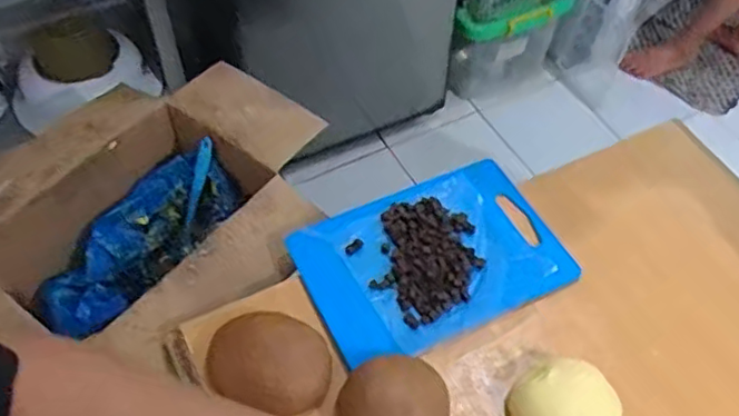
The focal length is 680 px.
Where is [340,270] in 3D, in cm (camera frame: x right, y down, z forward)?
(-3.3, 7.1, 77.7)

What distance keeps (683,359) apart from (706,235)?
0.17 meters

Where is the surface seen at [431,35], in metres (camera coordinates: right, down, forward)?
(0.156, -0.438, 1.730)

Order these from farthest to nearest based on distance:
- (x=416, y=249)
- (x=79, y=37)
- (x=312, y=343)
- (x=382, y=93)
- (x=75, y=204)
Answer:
1. (x=382, y=93)
2. (x=79, y=37)
3. (x=75, y=204)
4. (x=416, y=249)
5. (x=312, y=343)

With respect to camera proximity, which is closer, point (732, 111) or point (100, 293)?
point (100, 293)

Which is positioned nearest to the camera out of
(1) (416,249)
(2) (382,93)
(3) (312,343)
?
(3) (312,343)

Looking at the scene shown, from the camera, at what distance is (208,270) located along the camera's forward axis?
804 millimetres

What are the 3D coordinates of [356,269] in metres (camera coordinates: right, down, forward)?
(-0.015, 0.070, 0.780)

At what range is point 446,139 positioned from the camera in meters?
1.85

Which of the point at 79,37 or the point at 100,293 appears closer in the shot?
the point at 100,293

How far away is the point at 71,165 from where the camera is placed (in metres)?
0.89

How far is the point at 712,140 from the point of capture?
6.195 ft

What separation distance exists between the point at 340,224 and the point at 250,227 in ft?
0.38

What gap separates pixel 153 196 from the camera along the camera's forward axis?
3.152 feet

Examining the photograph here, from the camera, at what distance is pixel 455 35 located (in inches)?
67.96

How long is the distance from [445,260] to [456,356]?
0.11 meters

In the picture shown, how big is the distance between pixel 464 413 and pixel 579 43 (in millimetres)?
1492

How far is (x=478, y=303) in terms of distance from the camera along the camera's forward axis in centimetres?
75.0

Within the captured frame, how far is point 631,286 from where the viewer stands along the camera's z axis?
2.569 ft

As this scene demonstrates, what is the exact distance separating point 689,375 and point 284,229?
480 mm

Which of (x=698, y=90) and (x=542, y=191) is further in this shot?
(x=698, y=90)

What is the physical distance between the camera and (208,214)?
38.68 inches

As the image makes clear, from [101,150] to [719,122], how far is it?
165.5 cm
